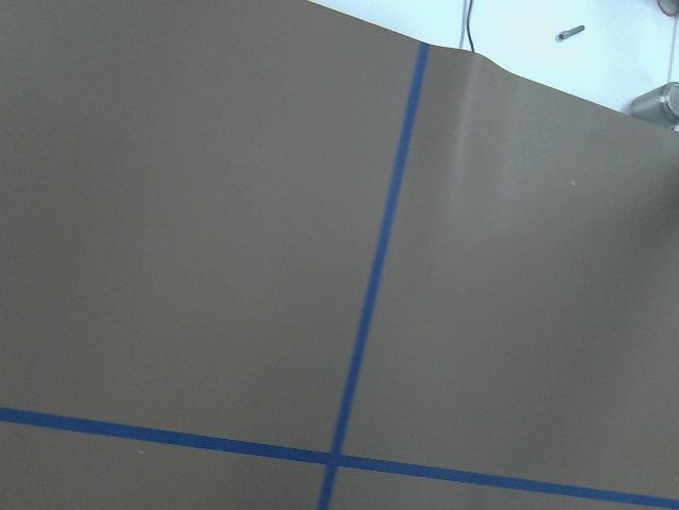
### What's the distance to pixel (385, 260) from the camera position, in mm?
roughly 456 millimetres

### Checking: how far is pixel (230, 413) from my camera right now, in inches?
roughly 16.2 inches

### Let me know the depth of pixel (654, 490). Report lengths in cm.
roughly 51.9 centimetres

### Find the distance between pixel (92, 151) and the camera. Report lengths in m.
roughly 0.395 metres

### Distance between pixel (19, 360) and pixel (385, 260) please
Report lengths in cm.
roughly 30.6 centimetres

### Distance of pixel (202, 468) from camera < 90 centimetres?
yes

